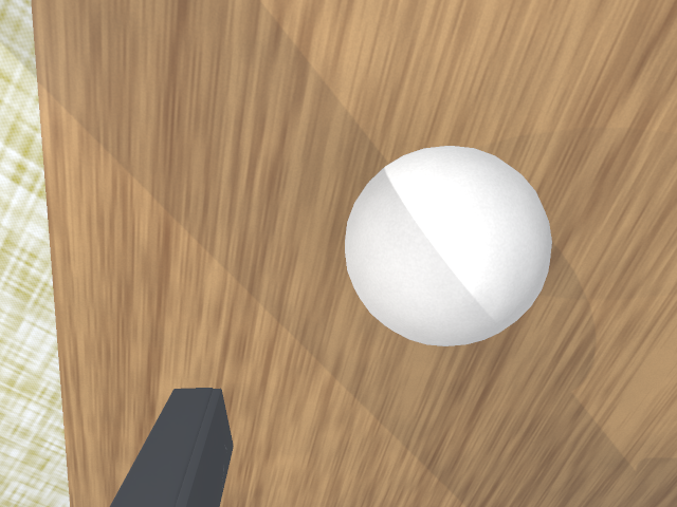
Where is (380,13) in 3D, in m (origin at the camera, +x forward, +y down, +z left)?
(0.146, -0.081, -0.014)

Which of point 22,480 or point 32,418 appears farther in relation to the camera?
point 22,480

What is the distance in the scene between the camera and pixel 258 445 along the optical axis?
0.24 m

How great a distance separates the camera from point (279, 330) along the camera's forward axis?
0.674ft

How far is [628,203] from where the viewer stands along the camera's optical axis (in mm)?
176

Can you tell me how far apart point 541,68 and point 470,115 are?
0.092ft

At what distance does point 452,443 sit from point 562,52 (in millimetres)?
195

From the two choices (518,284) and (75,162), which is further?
(75,162)

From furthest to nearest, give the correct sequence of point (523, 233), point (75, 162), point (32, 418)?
point (32, 418)
point (75, 162)
point (523, 233)

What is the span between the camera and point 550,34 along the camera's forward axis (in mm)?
149

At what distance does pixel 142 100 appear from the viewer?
0.16 meters

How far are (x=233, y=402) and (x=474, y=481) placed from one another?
5.76 inches

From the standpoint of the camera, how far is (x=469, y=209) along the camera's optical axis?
0.12m

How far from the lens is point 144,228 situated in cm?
18.3

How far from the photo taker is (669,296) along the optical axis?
0.20m

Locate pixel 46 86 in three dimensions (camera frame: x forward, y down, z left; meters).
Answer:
(0.158, -0.061, 0.106)

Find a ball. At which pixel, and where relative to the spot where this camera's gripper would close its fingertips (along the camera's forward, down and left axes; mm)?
(447, 245), offset (28, -33, 1)

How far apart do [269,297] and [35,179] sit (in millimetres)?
106
